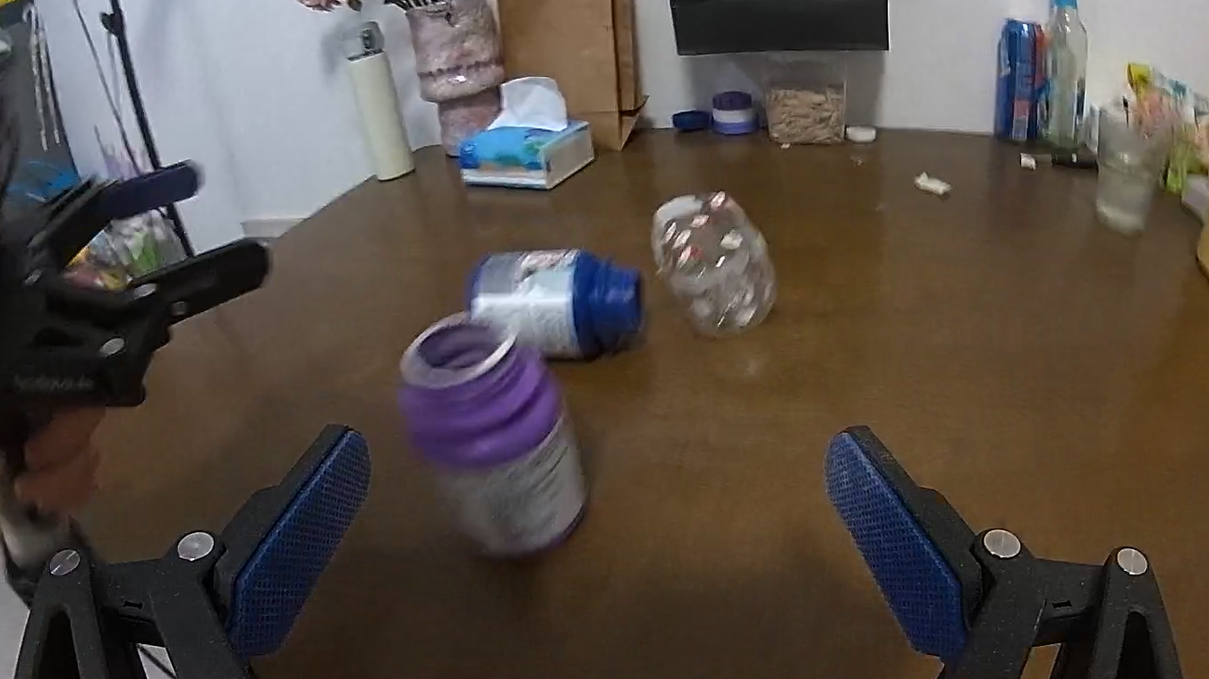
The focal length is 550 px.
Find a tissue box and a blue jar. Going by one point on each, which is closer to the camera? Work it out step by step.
Tissue box: pixel (509, 157), depth ≈ 61.5 cm
Blue jar: pixel (569, 302), depth ≈ 30.3 cm
Comparison: 30.3 < 61.5
Answer: blue jar
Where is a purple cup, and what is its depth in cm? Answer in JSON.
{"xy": [480, 400], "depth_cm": 18.8}
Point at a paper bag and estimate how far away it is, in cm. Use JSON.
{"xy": [564, 12], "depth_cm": 67.7}
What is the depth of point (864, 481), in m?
0.088
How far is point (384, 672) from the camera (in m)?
0.168
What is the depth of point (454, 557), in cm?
22.1
